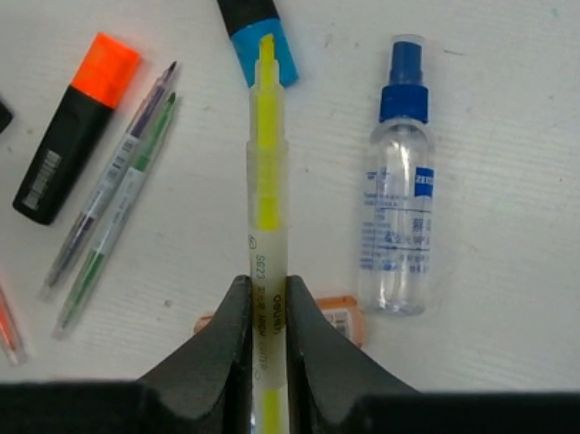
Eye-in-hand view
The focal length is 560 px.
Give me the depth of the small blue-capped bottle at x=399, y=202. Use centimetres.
Around 25.2 cm.
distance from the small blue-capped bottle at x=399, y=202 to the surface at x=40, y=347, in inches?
That's roughly 8.1 in.
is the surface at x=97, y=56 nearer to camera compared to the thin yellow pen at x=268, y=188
No
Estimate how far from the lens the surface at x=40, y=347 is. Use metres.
Around 0.300 m.
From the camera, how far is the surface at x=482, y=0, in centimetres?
About 27.9 cm from the camera.
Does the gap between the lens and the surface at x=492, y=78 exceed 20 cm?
Yes
